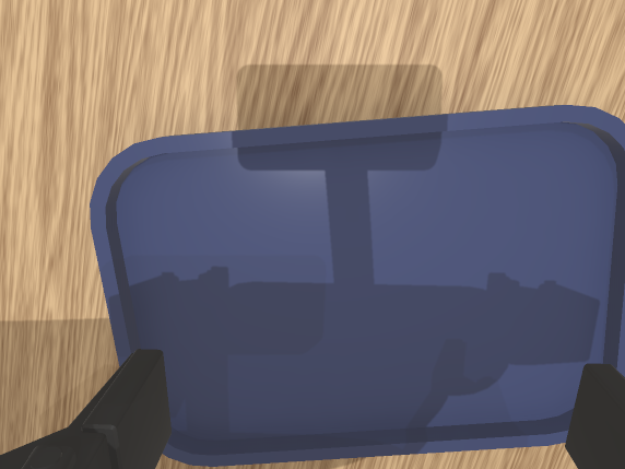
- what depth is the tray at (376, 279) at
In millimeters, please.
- 185 mm
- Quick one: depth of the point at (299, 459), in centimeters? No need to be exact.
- 20 cm
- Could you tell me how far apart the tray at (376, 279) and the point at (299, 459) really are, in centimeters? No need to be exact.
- 8 cm
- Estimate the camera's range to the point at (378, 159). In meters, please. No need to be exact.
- 0.17 m
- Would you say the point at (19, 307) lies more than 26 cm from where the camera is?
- no
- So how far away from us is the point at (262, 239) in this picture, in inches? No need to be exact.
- 7 in
